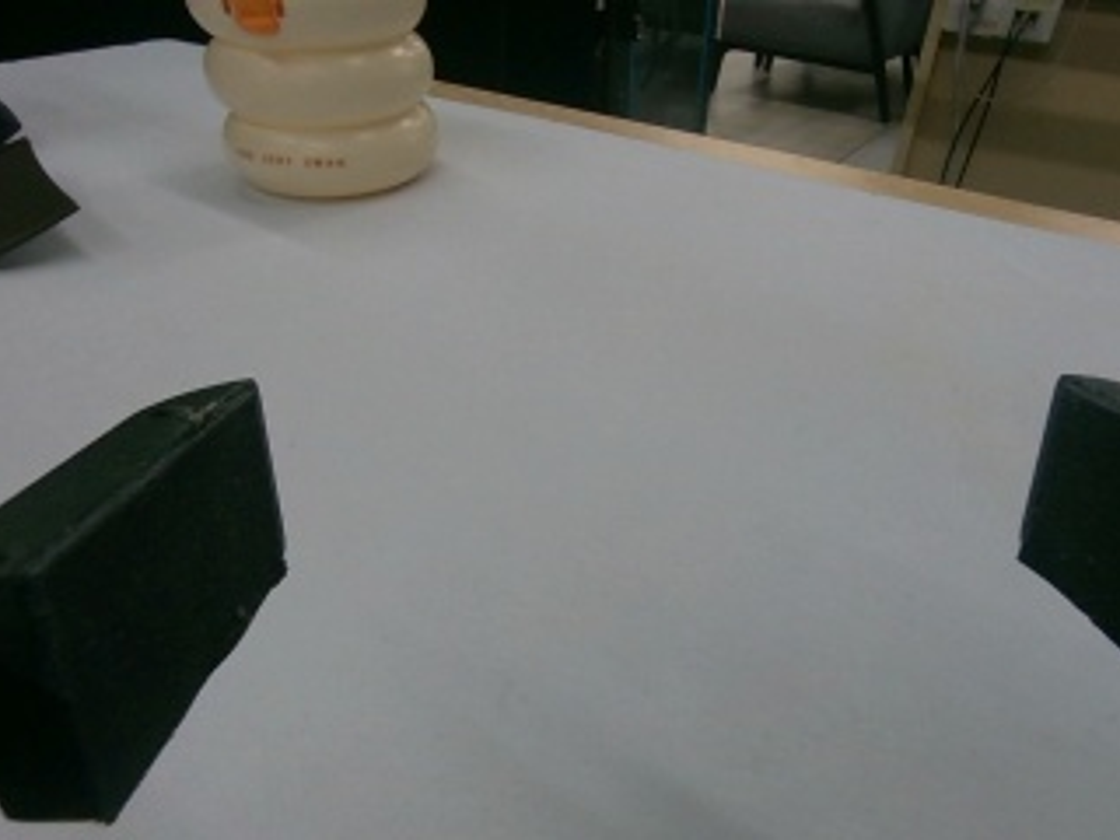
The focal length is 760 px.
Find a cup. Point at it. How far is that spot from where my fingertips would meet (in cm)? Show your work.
Where the fingertips would meet: pixel (658, 463), depth ≈ 11.2 cm
Cup: pixel (320, 106), depth ≈ 33.0 cm
Forward = object depth - fingertip depth = 33.0 - 11.2 = 21.8 cm
Right of the fingertips ≈ -13.0 cm
Down from the fingertips ≈ -14.3 cm
Total distance = sqrt(forward^2 + right^2 + down^2) = sqrt(21.8^2 + (-13.0)^2 + (-14.3)^2) = 29.1 cm
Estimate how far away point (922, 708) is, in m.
0.153
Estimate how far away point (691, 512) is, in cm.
19.7
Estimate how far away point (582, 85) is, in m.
1.618
